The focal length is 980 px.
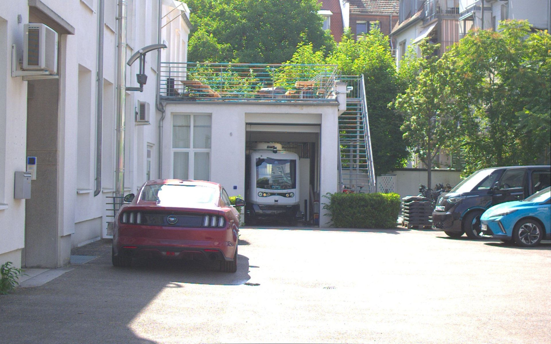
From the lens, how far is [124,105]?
22842mm

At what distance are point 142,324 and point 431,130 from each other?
2914 cm

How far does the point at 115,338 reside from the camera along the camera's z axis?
8690mm

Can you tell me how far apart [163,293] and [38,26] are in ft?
11.7

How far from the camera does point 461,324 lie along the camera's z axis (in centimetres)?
1025

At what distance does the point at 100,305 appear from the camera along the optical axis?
10.8 meters

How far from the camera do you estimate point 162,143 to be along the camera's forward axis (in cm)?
3067

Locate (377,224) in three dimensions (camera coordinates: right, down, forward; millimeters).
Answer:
(3094, 1646, 29229)

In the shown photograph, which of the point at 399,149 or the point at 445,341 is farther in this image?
the point at 399,149

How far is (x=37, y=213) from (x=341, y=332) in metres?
6.40

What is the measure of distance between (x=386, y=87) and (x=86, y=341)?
3474 centimetres

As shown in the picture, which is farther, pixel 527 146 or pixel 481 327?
pixel 527 146

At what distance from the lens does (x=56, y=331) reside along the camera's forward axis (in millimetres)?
9005

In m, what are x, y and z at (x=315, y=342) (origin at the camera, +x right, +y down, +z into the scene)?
(0.38, 1.55, 8.80)

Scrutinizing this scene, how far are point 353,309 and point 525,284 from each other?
3.92m

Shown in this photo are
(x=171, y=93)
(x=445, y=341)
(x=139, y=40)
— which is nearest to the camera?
(x=445, y=341)

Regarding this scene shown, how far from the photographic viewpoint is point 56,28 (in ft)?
44.8

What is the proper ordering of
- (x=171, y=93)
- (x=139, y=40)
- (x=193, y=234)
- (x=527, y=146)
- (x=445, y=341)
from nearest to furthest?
(x=445, y=341) < (x=193, y=234) < (x=139, y=40) < (x=171, y=93) < (x=527, y=146)

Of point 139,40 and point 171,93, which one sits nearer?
point 139,40

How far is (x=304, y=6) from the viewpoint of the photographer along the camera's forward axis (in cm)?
6351

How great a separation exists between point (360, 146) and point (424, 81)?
7.47 metres

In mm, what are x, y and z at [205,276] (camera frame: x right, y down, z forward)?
(-994, 1582, 14455)

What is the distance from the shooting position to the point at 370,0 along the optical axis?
7638 centimetres
